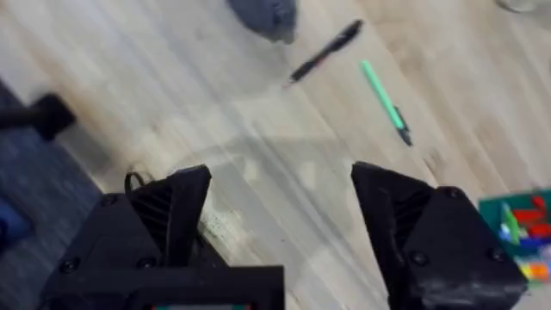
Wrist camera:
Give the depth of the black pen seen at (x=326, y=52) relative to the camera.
Around 17.5 in
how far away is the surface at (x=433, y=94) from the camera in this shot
Around 18.7 in
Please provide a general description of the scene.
A pale wooden surface is seen from above, with two black gripper fingers at the bottom of the view. Two pens lie on the surface, one mostly black and one green with a black end. A green container of brightly coloured items is partly visible at the right edge, and a dark area appears at the left.
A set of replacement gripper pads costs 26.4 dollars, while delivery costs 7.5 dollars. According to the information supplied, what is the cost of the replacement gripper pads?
The replacement gripper pads cost 26.4 dollars.
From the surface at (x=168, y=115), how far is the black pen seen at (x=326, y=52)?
Around 9.4 in
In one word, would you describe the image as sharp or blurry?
Blurry
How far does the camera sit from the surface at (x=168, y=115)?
Around 17.1 in
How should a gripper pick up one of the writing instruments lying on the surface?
Grasp gently across its middle.
